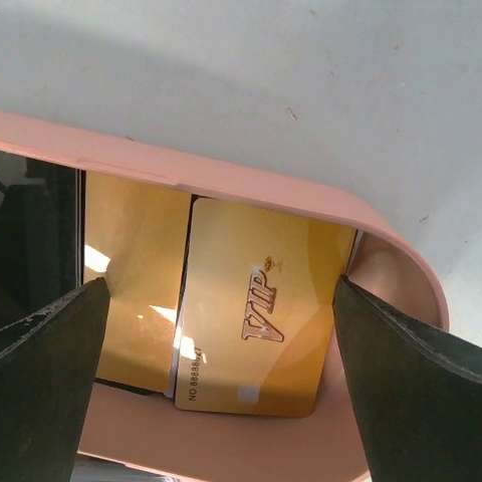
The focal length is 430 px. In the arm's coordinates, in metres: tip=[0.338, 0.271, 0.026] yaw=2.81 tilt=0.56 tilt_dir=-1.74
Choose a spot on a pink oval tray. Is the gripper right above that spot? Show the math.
Pink oval tray: at (146, 161)
Spot straight below the gripper: (219, 290)
Offset right in the image ≈ -0.019 m
Offset up in the image ≈ 0.045 m
Image right, in the arm's axes = (cos(yaw), sin(yaw)) = (cos(2.81), sin(2.81)) = (-0.946, 0.326)
Image up, in the arm's axes = (-sin(yaw), cos(yaw)) = (-0.326, -0.946)
Move = offset right × image right + offset up × image up = -0.019 × (-0.946, 0.326) + 0.045 × (-0.326, -0.946) = (0.003, -0.049) m
Target = tip + move = (0.338, 0.271) + (0.003, -0.049) = (0.341, 0.222) m
Length of the move = √(0.003² + (-0.049)²) = 0.049 m
Lined up (within 0.02 m)? 0.049 ≥ 0.02, so no
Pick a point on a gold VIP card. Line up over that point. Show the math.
Gold VIP card: at (266, 341)
Spot straight below the gripper: (219, 290)
Offset right in the image ≈ 0.018 m
Offset up in the image ≈ -0.018 m
Image right, in the arm's axes = (cos(yaw), sin(yaw)) = (cos(2.81), sin(2.81)) = (-0.946, 0.326)
Image up, in the arm's axes = (-sin(yaw), cos(yaw)) = (-0.326, -0.946)
Move = offset right × image right + offset up × image up = 0.018 × (-0.946, 0.326) + (-0.018) × (-0.326, -0.946) = (-0.011, 0.023) m
Target = tip + move = (0.338, 0.271) + (-0.011, 0.023) = (0.327, 0.294) m
Length of the move = √((-0.011)² + 0.023²) = 0.025 m
Already lined up (within 0.02 m)? 0.025 ≥ 0.02, so no
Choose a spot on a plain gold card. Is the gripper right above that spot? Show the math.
Plain gold card: at (131, 271)
Spot straight below the gripper: (219, 290)
Offset right in the image ≈ -0.029 m
Offset up in the image ≈ 0.007 m
Image right, in the arm's axes = (cos(yaw), sin(yaw)) = (cos(2.81), sin(2.81)) = (-0.946, 0.326)
Image up, in the arm's axes = (-sin(yaw), cos(yaw)) = (-0.326, -0.946)
Move = offset right × image right + offset up × image up = -0.029 × (-0.946, 0.326) + 0.007 × (-0.326, -0.946) = (0.025, -0.016) m
Target = tip + move = (0.338, 0.271) + (0.025, -0.016) = (0.363, 0.255) m
Length of the move = √(0.025² + (-0.016)²) = 0.030 m
Lined up (within 0.02 m)? 0.030 ≥ 0.02, so no
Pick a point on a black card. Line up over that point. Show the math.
Black card: at (5, 241)
Spot straight below the gripper: (219, 290)
Offset right in the image ≈ -0.071 m
Offset up in the image ≈ 0.017 m
Image right, in the arm's axes = (cos(yaw), sin(yaw)) = (cos(2.81), sin(2.81)) = (-0.946, 0.326)
Image up, in the arm's axes = (-sin(yaw), cos(yaw)) = (-0.326, -0.946)
Move = offset right × image right + offset up × image up = -0.071 × (-0.946, 0.326) + 0.017 × (-0.326, -0.946) = (0.062, -0.039) m
Target = tip + move = (0.338, 0.271) + (0.062, -0.039) = (0.400, 0.232) m
Length of the move = √(0.062² + (-0.039)²) = 0.073 m
Already lined up (within 0.02 m)? 0.073 ≥ 0.02, so no
